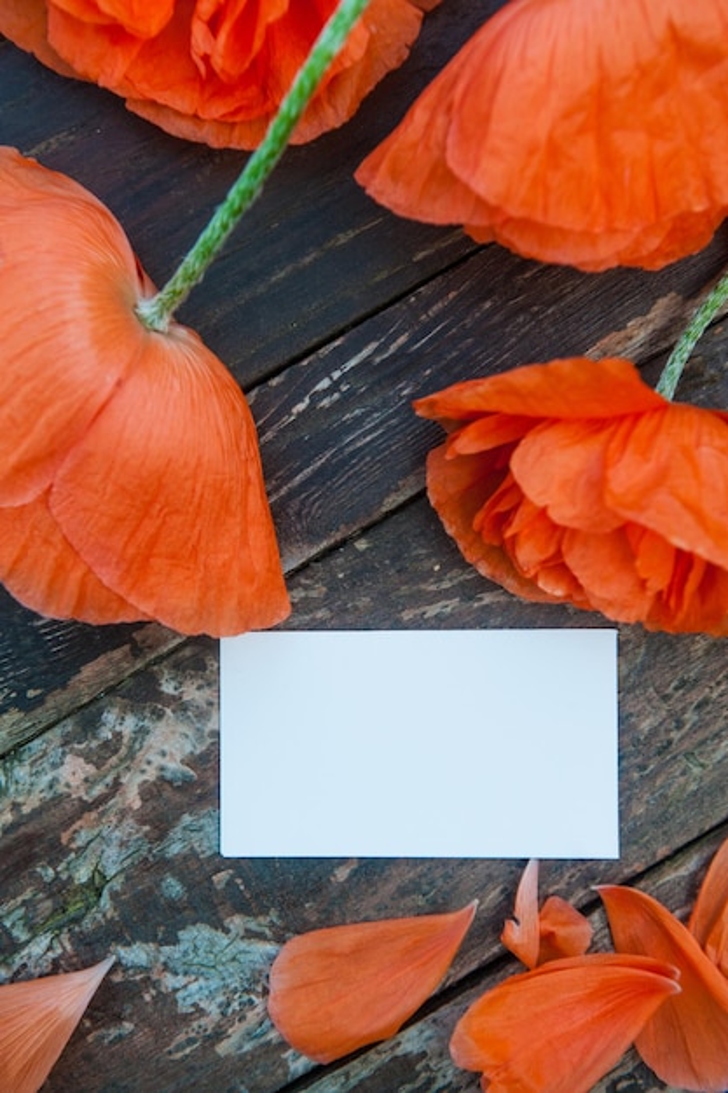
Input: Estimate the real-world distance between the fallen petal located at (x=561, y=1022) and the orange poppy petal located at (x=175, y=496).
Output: 14.4 cm.
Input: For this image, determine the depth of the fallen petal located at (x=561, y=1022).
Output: 36.9 cm.
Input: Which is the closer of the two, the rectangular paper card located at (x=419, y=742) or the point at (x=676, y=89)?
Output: The point at (x=676, y=89).
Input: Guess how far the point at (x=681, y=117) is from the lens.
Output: 31.5 cm.
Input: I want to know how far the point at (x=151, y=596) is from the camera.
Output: 33.8 cm.
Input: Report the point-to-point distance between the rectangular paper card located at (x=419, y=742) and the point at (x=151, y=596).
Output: 8.2 cm.
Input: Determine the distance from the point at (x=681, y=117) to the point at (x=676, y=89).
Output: 0.5 cm.
